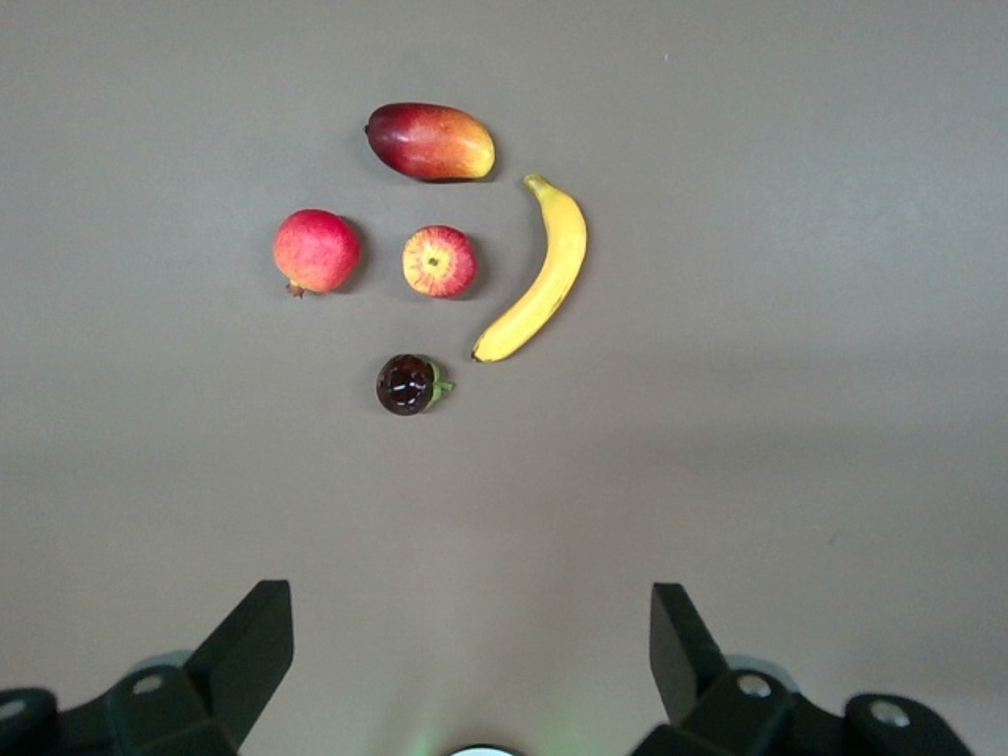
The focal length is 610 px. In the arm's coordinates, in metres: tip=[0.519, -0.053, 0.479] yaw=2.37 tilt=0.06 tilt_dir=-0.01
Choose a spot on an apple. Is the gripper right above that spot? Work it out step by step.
Apple: pixel (438, 259)
Going straight down, the gripper lands at: (520, 383)
Offset right in the image ≈ -0.072 m
Offset up in the image ≈ 0.125 m
Image right, in the arm's axes = (cos(yaw), sin(yaw)) = (cos(2.37), sin(2.37)) = (-0.717, 0.697)
Image up, in the arm's axes = (-sin(yaw), cos(yaw)) = (-0.697, -0.717)
Move = offset right × image right + offset up × image up = -0.072 × (-0.717, 0.697) + 0.125 × (-0.697, -0.717) = (-0.036, -0.140) m
Goal = tip + move = (0.519, -0.053) + (-0.036, -0.140) = (0.483, -0.193) m
Distance to move = √((-0.036)² + (-0.140)²) = 0.145 m
Lined up (within 0.02 m)? 0.145 ≥ 0.02, so no
